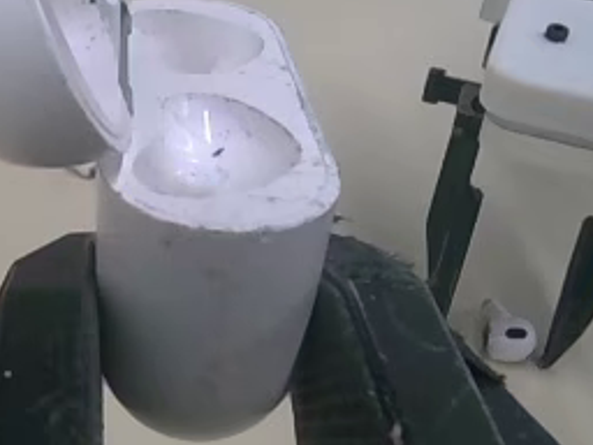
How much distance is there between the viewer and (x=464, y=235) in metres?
0.304

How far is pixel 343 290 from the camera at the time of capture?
0.081m

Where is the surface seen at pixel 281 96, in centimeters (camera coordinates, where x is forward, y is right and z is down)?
(8.7, -0.2, -1.2)

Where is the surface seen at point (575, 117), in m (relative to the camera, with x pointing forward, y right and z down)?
(0.240, 0.067, -0.026)

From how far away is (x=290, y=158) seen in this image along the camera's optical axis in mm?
79

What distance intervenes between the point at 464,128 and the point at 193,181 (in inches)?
8.50

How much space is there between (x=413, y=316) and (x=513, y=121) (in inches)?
6.96

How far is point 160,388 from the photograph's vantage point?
80mm

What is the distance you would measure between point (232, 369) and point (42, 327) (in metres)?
0.017

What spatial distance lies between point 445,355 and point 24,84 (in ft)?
0.127

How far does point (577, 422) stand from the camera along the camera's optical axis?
0.305 metres

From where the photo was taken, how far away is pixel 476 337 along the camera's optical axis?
329 mm

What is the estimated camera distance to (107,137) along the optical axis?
2.89 inches

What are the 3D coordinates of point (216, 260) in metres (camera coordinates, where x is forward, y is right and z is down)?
(0.072, -0.006, 0.003)

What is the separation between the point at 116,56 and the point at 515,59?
178 millimetres

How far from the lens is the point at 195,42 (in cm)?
9.2

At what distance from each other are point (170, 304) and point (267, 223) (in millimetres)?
11

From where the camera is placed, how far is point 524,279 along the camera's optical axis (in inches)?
14.17
